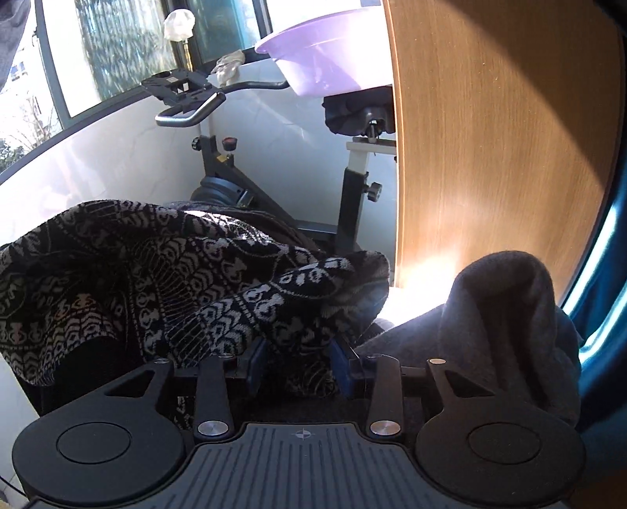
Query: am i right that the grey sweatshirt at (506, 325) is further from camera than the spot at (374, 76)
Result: No.
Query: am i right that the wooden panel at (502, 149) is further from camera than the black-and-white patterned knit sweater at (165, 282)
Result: Yes.
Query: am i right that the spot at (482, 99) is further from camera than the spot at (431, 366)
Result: Yes.
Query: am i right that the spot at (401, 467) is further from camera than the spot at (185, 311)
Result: No.
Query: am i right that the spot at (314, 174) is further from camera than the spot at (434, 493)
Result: Yes.
